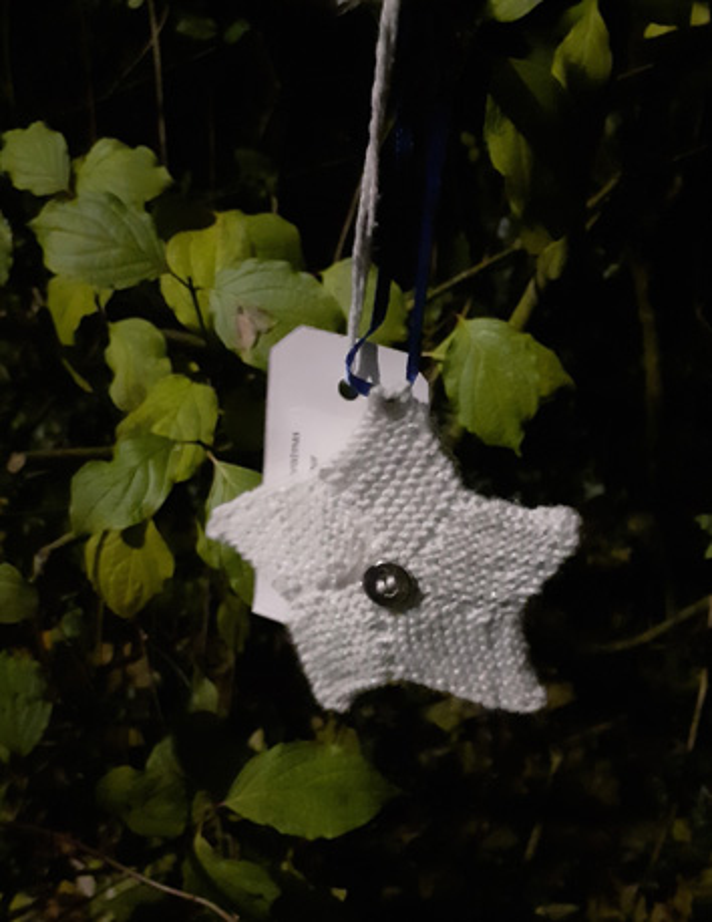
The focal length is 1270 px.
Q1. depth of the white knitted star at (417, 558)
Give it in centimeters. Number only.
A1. 34.7

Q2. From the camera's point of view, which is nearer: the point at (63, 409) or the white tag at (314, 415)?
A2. white tag at (314, 415)

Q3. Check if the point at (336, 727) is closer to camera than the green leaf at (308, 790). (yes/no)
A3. No

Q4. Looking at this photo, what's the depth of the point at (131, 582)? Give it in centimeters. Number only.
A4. 41.1

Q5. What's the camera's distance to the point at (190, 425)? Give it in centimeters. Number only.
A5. 39.1

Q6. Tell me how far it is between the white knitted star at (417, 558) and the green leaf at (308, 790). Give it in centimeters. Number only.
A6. 11.2

